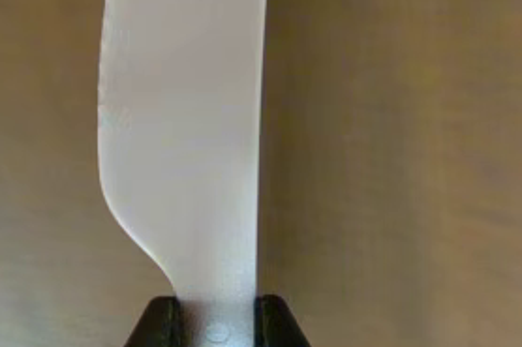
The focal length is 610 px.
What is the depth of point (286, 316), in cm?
8.4
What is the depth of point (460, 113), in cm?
15.7
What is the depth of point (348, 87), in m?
0.15
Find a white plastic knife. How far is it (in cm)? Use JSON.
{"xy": [181, 40], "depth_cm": 7.8}
